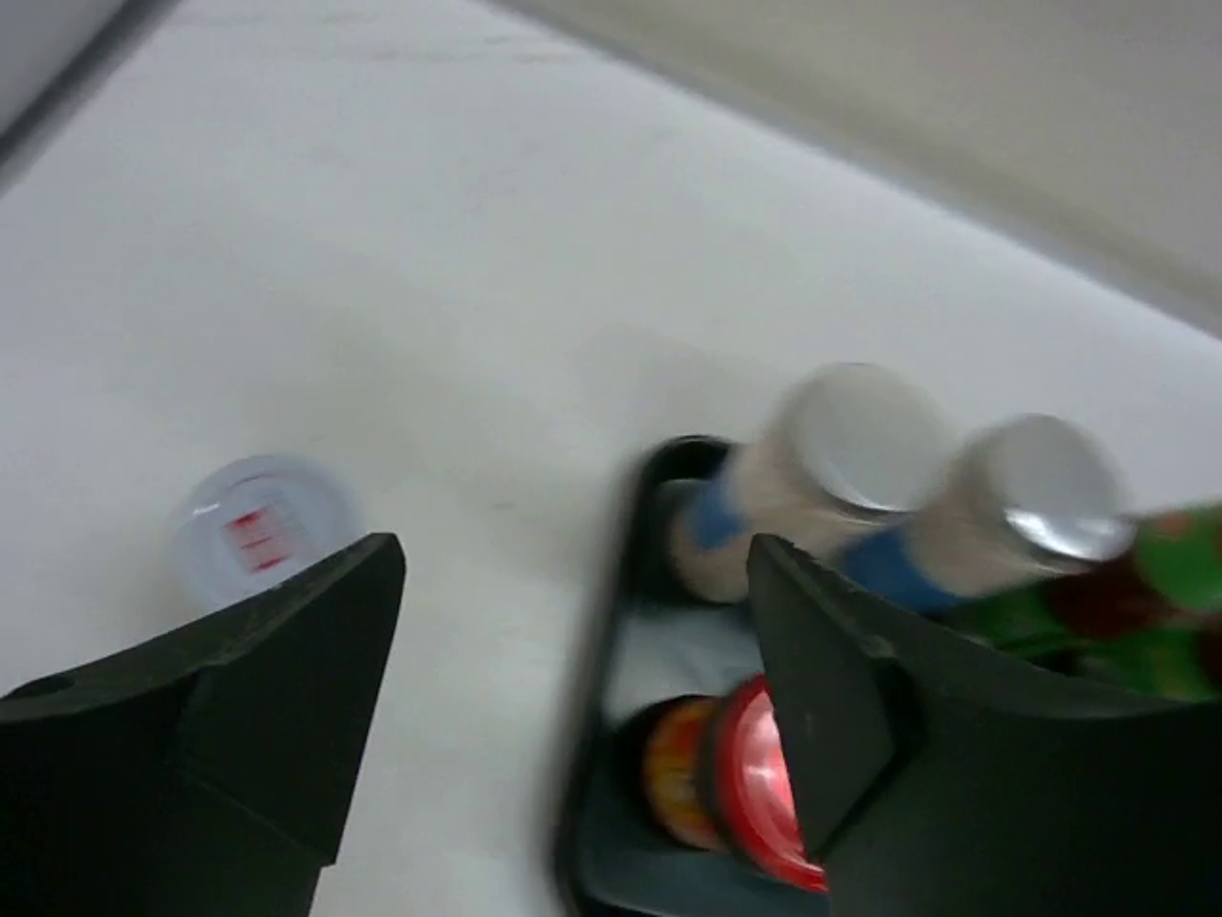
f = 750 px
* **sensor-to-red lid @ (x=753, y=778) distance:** 8.7 inches
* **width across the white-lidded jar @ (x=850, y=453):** 2.0 inches
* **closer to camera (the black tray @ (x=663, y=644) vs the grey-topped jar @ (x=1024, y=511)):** The grey-topped jar
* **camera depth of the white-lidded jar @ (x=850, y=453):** 10.0 inches
